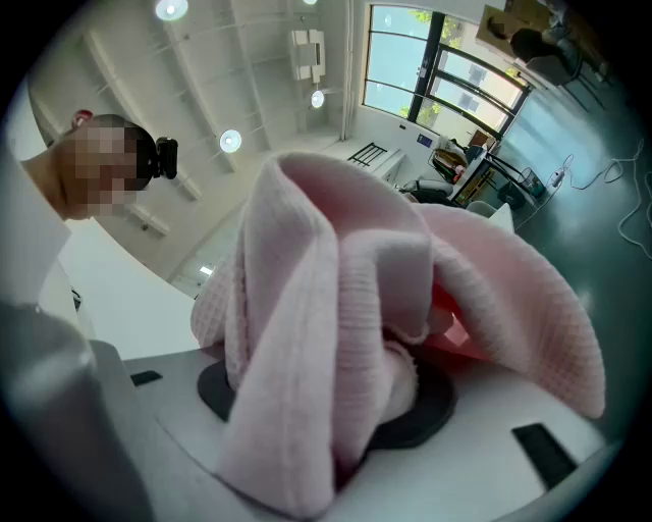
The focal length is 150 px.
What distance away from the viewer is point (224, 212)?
14.085 ft

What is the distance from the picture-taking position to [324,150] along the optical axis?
15.866 feet

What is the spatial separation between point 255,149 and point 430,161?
5.624 m

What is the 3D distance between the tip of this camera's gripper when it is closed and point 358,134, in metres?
6.551

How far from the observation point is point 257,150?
4.494 meters

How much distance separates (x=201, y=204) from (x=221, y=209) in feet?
2.666

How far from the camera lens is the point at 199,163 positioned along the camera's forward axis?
3.364 metres

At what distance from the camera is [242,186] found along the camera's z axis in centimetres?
437.1

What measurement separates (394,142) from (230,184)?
17.915 ft

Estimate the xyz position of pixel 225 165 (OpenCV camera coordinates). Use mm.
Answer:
(-3236, -3038, 4098)

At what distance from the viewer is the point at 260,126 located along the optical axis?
3.766 metres

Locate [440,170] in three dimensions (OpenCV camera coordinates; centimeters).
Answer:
(322.3, -242.5, 333.0)

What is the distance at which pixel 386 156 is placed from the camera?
163.85 inches

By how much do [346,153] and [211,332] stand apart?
19.322 ft

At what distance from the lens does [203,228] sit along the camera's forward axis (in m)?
4.134

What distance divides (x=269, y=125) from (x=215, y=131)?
1755mm

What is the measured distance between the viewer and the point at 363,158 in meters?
4.453

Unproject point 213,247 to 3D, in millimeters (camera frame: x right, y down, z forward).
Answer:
(-3912, -387, 4750)

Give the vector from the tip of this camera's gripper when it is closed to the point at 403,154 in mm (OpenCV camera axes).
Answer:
(2520, -3331, 3901)

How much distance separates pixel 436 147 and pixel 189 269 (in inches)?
349.26

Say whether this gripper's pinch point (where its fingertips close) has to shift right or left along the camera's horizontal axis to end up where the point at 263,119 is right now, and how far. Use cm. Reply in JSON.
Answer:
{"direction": "left", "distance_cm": 186.7}
